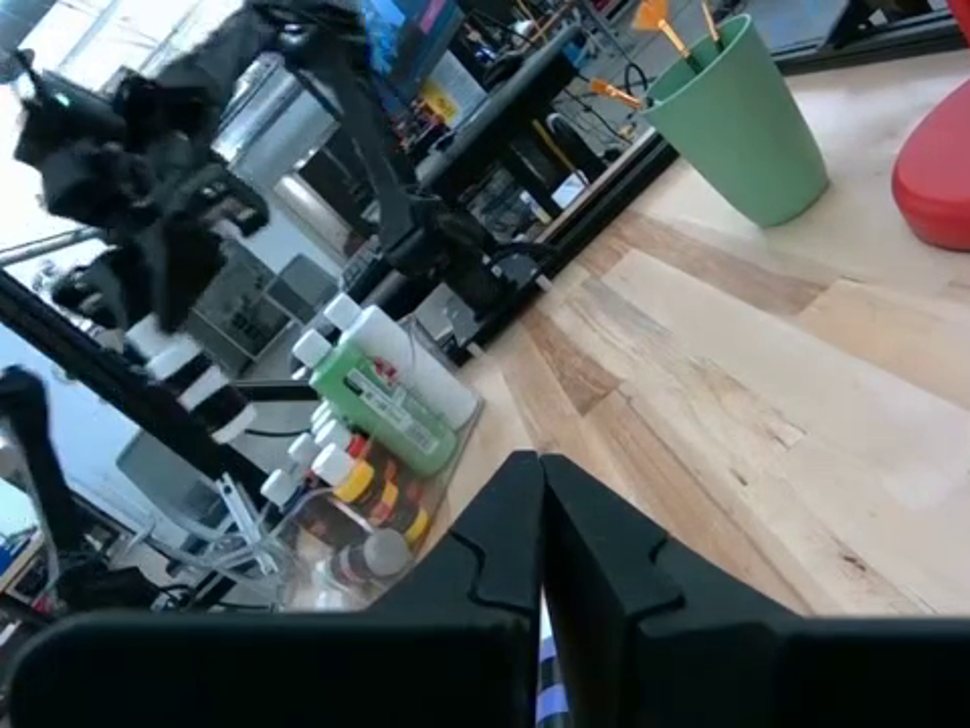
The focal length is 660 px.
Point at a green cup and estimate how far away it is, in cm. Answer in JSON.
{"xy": [724, 112], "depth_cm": 40.7}
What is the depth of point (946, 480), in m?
0.246
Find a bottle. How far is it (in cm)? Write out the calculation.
Location: (378, 405)
Opposite edges: (299, 340), (446, 464)
Size in pixels = sqrt((446 - 299)^2 + (464 - 340)^2) = 192 px
Real size ≈ 17.3 cm
Depth = focal length * real size / size in pixels = 660 * 17.3 / 192 = 59.5 cm
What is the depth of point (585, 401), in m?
0.493
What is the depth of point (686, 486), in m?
0.346
